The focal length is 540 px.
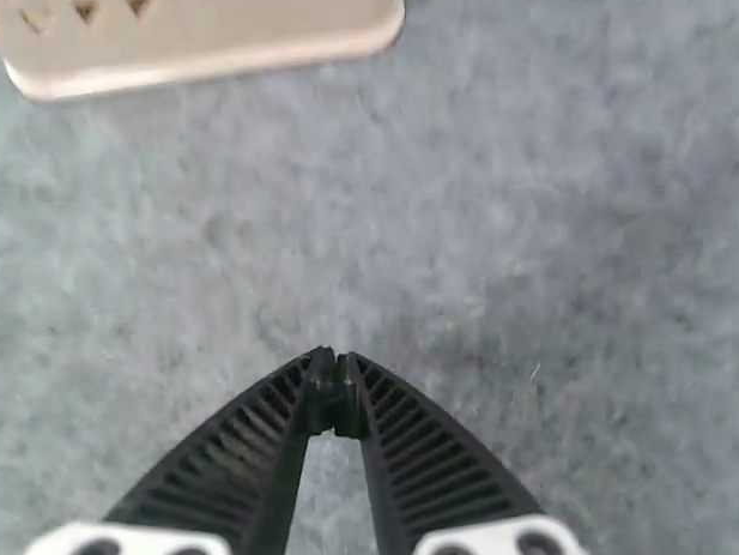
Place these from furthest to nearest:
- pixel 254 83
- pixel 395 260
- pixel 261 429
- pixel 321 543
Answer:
pixel 254 83, pixel 395 260, pixel 321 543, pixel 261 429

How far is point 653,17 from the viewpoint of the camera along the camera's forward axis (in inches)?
7.75

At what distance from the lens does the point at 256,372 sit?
0.163m

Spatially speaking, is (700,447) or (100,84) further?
(100,84)

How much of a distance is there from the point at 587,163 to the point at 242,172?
11.6 cm

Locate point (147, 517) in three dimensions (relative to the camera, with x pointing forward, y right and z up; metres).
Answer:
(0.079, -0.032, -0.035)

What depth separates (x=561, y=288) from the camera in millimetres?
168

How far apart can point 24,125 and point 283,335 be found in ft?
0.395

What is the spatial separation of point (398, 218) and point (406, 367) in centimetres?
4.8

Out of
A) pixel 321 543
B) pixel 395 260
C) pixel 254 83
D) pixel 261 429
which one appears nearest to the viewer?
pixel 261 429

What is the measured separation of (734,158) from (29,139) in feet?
0.788

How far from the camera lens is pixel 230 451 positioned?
9.6cm

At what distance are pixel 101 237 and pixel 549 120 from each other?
155 mm

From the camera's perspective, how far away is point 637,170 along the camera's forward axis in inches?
7.03

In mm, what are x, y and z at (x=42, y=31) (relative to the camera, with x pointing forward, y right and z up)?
(168, -101, 76)

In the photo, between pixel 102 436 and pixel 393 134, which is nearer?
pixel 102 436

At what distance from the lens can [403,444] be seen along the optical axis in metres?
0.099

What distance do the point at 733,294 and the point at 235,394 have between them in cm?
15.5

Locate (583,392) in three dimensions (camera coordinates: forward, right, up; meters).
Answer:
(0.158, 0.063, -0.034)

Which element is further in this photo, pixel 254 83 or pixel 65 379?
pixel 254 83

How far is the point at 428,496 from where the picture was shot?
0.086m

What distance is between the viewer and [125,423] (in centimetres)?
16.0

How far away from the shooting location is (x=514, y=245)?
17.2 cm
